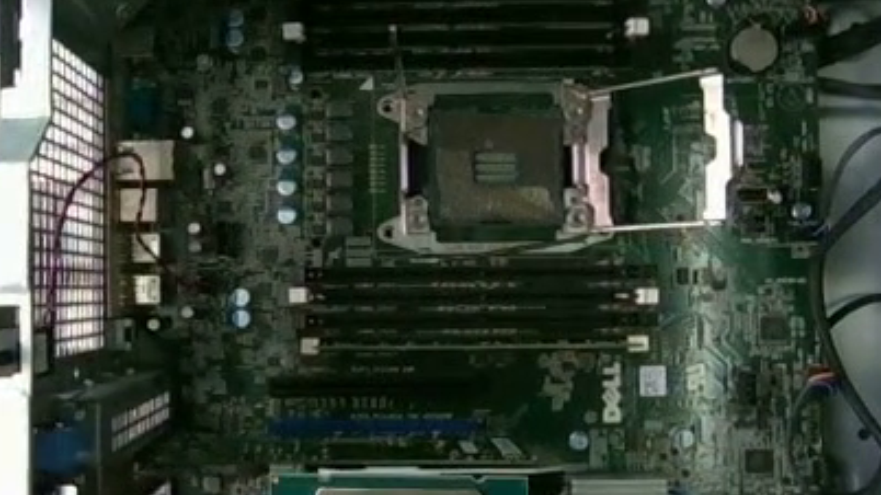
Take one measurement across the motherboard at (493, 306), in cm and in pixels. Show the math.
True span ≈ 29.8 cm
Edges: (126, 306), (805, 306)
Span in the image = 805 - 126 = 679 px
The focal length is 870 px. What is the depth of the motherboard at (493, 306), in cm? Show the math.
Depth = focal length * true span / span in the image = 870 * 29.8 / 679 = 38.2 cm
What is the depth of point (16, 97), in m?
0.255
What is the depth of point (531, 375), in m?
0.384
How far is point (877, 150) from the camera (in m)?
0.394
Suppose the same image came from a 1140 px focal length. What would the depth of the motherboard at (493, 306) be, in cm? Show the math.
Depth = focal length * true span / span in the image = 1140 * 29.8 / 679 = 50.0 cm
